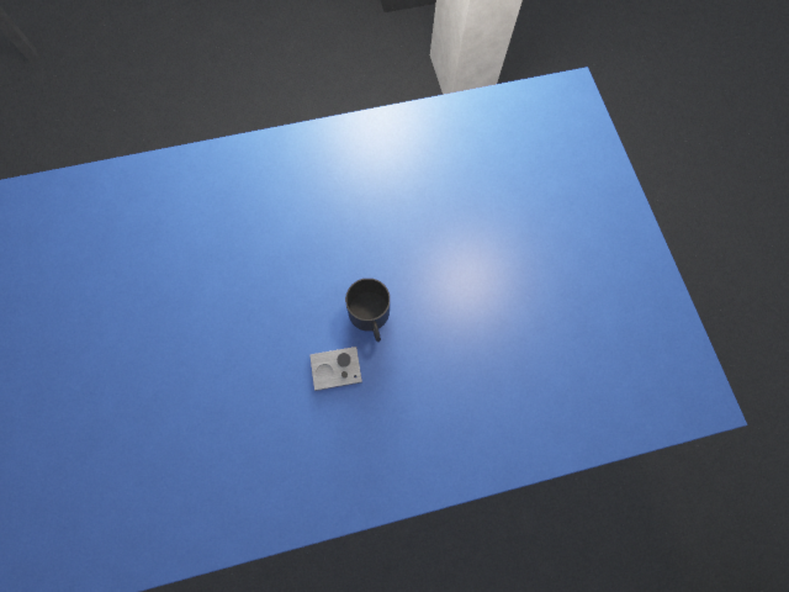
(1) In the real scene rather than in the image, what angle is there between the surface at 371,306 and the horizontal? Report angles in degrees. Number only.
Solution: 0
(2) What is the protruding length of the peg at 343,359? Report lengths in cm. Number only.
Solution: 0.6
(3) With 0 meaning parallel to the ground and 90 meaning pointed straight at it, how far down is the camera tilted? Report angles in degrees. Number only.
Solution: 72
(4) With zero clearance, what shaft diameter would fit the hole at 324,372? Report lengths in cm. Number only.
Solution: 3.6
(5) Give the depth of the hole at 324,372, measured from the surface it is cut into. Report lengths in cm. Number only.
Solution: 0.6
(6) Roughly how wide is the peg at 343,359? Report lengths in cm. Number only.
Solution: 2.9
